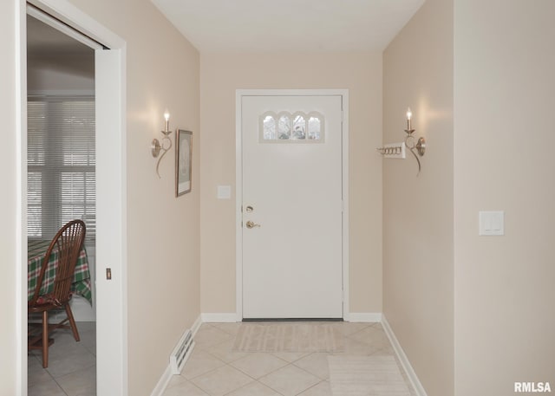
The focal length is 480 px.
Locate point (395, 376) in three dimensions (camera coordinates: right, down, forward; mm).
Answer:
(809, 1229, 3273)

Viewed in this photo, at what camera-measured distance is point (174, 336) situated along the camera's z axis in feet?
11.4

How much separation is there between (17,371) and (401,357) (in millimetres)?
2709

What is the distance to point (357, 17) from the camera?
3258 millimetres

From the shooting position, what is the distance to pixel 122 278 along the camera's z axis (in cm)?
240

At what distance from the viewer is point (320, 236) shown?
14.3ft

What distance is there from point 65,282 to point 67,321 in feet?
2.45

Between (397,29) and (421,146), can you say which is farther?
(397,29)

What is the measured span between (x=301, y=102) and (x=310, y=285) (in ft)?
5.53

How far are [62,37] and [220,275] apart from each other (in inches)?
93.8

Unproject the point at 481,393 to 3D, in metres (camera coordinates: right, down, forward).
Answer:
(1.04, 1.00, 2.42)

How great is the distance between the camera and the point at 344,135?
432cm

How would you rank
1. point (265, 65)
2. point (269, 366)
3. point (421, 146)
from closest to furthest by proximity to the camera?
point (421, 146)
point (269, 366)
point (265, 65)

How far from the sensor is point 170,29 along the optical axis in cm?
329

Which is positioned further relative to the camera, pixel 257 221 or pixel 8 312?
pixel 257 221

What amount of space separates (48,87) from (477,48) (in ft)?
12.4

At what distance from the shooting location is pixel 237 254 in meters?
4.40

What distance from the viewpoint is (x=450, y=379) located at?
2.45 meters

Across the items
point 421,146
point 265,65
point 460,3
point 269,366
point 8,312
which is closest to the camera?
point 8,312

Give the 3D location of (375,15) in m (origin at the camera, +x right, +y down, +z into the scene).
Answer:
(0.66, -1.23, 3.20)

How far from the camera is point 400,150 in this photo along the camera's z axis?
11.4 ft

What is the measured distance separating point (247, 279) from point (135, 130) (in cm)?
221
